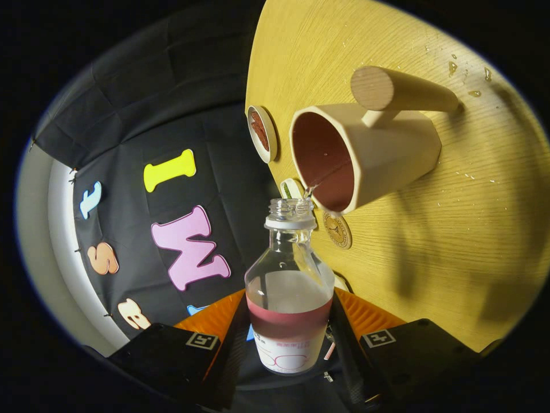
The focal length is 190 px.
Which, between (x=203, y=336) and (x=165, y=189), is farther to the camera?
(x=165, y=189)

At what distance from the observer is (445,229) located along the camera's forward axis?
13.9 centimetres

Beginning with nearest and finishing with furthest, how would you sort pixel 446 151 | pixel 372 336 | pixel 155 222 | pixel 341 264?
pixel 372 336 → pixel 446 151 → pixel 341 264 → pixel 155 222

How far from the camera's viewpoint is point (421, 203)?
0.552ft

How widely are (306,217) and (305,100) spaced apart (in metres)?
0.344

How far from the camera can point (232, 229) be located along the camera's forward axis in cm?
75.5

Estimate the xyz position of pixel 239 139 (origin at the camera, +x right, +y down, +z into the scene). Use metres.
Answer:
(-0.181, -0.385, 0.874)

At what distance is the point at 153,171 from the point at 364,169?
997mm

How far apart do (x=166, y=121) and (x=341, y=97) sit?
1.066 metres

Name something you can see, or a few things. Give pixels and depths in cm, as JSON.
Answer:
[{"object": "bottle", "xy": [289, 298], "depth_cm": 9.8}, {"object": "cup", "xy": [361, 155], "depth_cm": 9.0}]

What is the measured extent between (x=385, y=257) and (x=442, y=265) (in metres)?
0.115

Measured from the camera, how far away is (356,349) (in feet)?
0.182

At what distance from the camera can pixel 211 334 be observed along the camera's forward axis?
7.5cm

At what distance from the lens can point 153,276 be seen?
679 millimetres

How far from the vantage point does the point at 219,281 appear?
0.697 m

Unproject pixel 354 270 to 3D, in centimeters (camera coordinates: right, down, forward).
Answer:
(17.6, 16.4, 37.1)

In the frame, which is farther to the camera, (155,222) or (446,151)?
(155,222)

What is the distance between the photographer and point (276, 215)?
113 millimetres
